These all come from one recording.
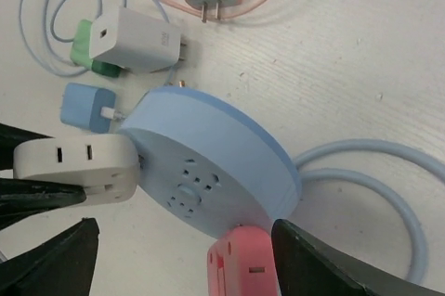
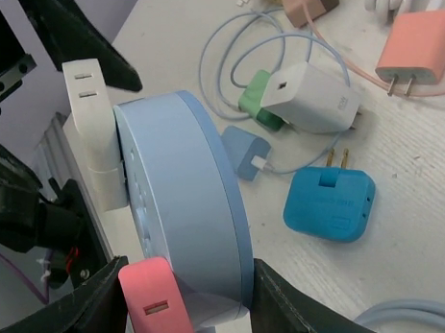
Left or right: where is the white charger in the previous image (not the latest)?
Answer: left
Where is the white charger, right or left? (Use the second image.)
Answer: right
